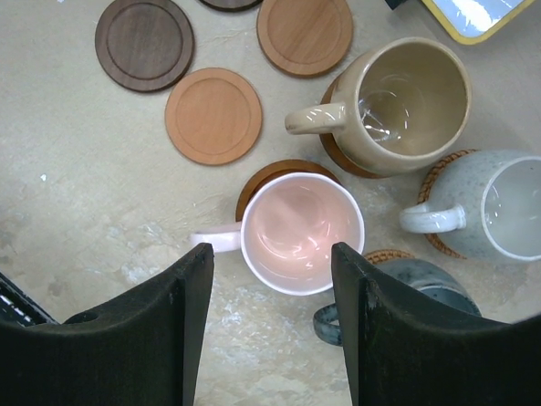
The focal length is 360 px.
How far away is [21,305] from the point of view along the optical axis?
1.127ft

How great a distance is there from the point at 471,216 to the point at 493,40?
0.198 meters

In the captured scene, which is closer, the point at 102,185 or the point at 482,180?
the point at 482,180

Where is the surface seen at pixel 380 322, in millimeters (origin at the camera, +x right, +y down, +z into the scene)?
(25, 27, 80)

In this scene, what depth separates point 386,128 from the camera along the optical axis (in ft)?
1.094

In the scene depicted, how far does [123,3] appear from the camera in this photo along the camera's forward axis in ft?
1.073

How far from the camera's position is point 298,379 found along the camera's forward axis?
1.175ft

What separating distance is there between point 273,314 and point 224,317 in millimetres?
48

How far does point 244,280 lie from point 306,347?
9.3cm

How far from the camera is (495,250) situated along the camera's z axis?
26.2 centimetres

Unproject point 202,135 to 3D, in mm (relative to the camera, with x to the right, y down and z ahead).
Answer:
(-63, -63, 336)

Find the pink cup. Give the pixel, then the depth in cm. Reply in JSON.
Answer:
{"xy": [301, 229], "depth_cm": 33.7}

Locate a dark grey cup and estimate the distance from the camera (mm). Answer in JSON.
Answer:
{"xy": [415, 273], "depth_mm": 275}

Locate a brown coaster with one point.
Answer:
(269, 173)

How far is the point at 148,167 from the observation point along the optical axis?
0.342m

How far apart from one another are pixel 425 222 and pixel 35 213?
0.350m

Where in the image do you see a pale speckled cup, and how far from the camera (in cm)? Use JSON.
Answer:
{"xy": [515, 206], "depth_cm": 31.9}

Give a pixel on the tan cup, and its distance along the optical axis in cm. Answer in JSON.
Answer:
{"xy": [410, 101], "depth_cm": 31.2}

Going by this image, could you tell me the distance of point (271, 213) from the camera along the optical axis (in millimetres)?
335

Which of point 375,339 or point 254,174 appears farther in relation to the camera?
point 254,174

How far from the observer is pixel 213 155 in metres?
0.337
